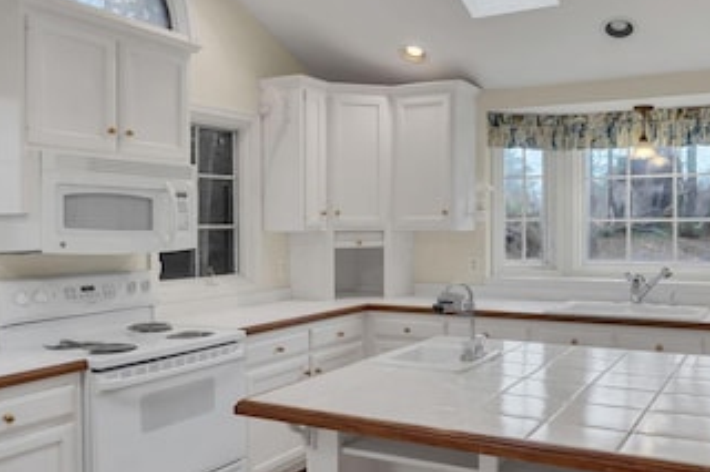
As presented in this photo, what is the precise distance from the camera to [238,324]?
3450 mm

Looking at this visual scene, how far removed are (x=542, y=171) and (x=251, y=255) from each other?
1958 mm

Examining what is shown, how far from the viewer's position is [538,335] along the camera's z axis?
12.1 ft

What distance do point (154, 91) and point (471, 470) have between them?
2289 mm

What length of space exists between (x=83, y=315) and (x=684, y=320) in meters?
2.77

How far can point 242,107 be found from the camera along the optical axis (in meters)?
4.21

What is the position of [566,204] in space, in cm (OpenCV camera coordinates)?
(140, -20, 441)

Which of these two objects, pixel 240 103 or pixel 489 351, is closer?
pixel 489 351

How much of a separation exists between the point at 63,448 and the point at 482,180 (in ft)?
9.41

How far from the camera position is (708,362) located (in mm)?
2221

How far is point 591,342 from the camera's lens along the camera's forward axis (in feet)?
11.5

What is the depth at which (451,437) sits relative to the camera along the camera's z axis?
1668 mm

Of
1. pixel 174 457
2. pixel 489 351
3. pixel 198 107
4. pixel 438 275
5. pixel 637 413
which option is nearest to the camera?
pixel 637 413

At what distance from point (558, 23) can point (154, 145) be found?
216 cm

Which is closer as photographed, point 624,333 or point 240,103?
point 624,333

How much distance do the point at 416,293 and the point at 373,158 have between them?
3.27 feet

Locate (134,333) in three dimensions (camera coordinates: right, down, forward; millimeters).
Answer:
(-960, 434, 3261)

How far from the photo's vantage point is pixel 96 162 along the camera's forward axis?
310cm

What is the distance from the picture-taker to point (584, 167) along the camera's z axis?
14.4 ft

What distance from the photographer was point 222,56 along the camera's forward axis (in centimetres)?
408

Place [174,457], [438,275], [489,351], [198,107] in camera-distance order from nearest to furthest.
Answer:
[489,351], [174,457], [198,107], [438,275]

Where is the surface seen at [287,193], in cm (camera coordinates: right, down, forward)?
(-38, -25, 421)

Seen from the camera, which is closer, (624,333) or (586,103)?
(624,333)
